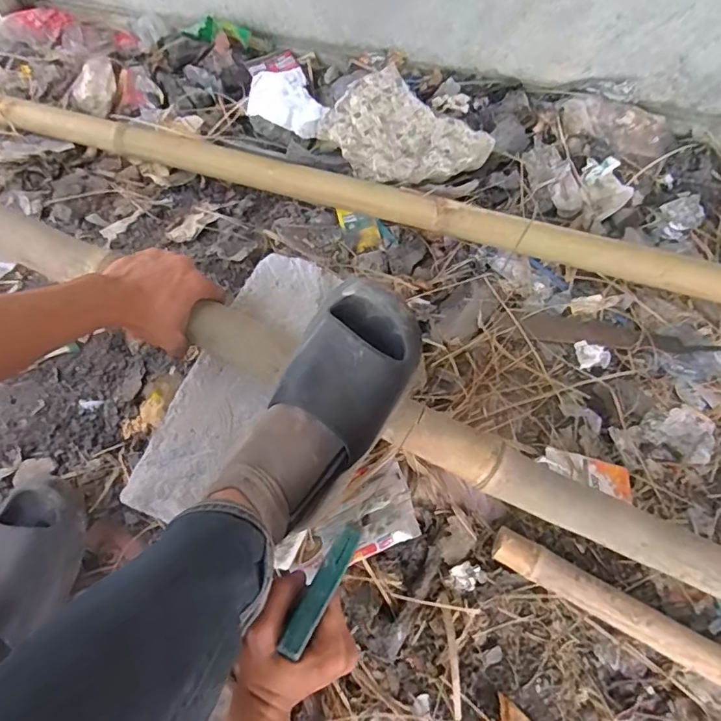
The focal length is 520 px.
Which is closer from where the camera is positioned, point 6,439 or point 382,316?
point 382,316

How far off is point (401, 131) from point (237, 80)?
32.0 centimetres

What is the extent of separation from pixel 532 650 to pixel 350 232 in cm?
61.4

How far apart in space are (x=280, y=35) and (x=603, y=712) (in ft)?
3.534

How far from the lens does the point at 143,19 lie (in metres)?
0.893

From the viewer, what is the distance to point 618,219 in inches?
32.94

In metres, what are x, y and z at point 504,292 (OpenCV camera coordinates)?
(0.216, -0.102, 0.776)

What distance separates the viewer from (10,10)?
89.4cm

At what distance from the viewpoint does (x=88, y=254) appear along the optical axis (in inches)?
21.81

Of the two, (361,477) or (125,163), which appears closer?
(361,477)

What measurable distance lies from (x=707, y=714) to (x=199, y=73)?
114.3 cm

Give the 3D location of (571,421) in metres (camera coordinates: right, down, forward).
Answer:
(0.284, 0.082, 0.693)

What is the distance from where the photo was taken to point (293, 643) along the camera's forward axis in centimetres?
39.6

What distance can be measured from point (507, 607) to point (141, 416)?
1.666ft

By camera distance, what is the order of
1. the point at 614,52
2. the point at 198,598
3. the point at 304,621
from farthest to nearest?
the point at 614,52
the point at 304,621
the point at 198,598

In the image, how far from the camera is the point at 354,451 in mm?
505

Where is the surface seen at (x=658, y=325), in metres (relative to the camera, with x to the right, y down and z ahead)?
(0.443, -0.053, 0.766)

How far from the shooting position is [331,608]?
41.5 cm

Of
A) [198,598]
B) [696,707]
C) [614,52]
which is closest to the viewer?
[198,598]

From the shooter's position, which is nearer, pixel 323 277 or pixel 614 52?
pixel 323 277

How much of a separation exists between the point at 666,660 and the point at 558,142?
2.355 feet

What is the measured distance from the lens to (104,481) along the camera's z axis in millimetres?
639

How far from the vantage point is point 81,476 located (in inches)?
25.06
